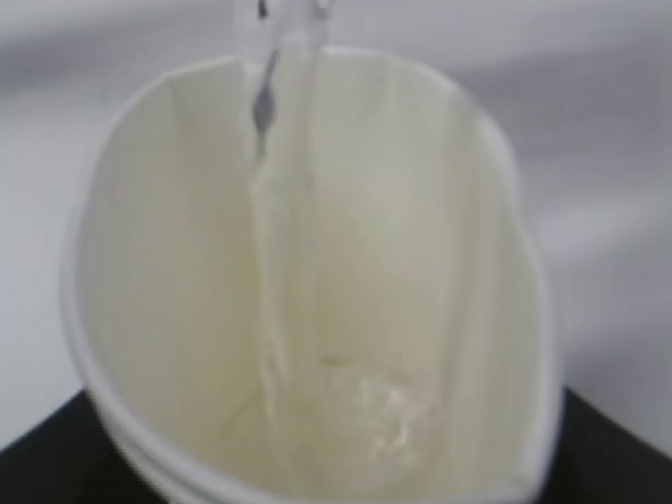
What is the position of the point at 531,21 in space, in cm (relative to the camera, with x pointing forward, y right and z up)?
(37.5, 11.3, 13.3)

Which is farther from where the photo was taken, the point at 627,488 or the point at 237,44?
the point at 237,44

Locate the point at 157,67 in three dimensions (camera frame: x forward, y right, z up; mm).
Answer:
(390, -108, 112)

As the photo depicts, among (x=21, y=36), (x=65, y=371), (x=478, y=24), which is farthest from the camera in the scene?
(x=21, y=36)

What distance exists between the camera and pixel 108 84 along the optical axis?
382 mm

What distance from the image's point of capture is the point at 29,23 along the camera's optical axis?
445 mm

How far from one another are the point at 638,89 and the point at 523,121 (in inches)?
2.37

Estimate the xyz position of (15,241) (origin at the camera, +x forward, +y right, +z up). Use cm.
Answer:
(30.3, -14.9, 0.5)

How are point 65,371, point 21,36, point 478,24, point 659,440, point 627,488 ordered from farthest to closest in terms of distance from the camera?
point 21,36, point 478,24, point 65,371, point 659,440, point 627,488

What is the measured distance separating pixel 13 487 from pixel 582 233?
0.797 ft

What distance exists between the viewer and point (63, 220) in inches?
12.16

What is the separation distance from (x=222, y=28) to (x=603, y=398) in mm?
313

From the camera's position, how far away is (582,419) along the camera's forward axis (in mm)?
84

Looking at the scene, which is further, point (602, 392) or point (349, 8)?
point (349, 8)

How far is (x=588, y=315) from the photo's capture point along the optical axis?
24.4 cm

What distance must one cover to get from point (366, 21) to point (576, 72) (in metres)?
0.130

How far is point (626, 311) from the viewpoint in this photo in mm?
244

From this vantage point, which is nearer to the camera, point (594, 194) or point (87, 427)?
point (87, 427)

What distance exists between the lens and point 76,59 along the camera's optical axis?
40.6 cm

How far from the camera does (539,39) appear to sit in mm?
364

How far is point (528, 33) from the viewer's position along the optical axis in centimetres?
36.8
